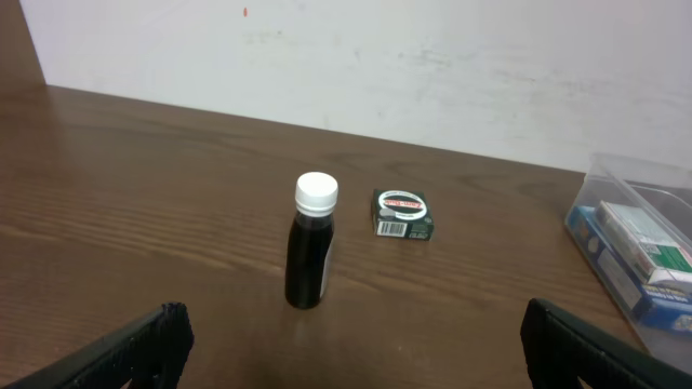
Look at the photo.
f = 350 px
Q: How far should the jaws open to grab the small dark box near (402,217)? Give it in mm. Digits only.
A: 64
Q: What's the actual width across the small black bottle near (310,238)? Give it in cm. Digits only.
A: 3.2
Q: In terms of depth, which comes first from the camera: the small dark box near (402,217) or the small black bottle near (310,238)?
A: small black bottle
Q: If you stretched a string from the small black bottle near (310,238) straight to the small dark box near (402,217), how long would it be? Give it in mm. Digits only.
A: 149
